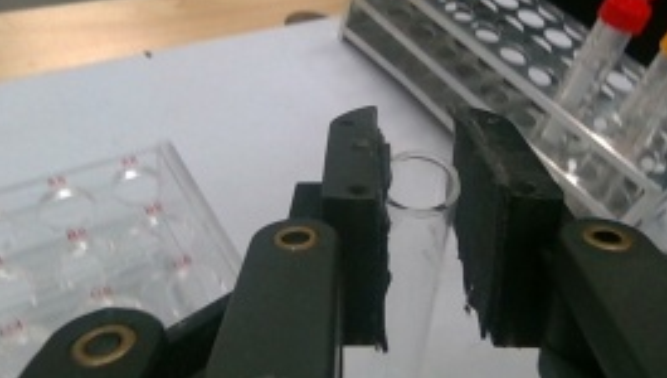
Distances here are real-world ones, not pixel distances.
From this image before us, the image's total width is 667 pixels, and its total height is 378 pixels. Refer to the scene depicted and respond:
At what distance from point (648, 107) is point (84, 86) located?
0.315m

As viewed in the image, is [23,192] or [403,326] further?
[23,192]

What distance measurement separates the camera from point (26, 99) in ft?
1.013

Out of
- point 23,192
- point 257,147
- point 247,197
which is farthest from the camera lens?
point 257,147

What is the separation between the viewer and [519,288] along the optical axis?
8.2 cm

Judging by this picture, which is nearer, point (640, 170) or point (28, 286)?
point (28, 286)

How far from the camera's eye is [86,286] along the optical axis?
17.0 centimetres

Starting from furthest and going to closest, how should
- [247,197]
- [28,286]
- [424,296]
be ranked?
[247,197], [28,286], [424,296]

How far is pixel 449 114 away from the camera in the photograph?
35.1 cm

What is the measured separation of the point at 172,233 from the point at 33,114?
16.8 centimetres

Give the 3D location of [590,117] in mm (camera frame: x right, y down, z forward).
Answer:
(137, -38, 283)

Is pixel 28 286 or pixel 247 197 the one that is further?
pixel 247 197

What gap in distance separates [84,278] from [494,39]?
0.256 meters

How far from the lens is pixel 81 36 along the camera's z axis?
0.387 meters

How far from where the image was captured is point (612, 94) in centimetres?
30.3

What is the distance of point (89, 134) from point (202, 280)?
16.4 cm

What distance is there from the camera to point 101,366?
0.057 metres

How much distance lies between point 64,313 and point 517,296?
134 mm

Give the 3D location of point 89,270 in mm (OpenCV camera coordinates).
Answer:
(-75, 25, 173)

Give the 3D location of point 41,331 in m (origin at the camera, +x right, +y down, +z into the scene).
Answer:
(-0.081, 0.039, 0.159)

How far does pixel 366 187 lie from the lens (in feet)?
0.271

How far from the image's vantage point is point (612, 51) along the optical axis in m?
0.258

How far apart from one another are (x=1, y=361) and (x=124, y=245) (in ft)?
0.148
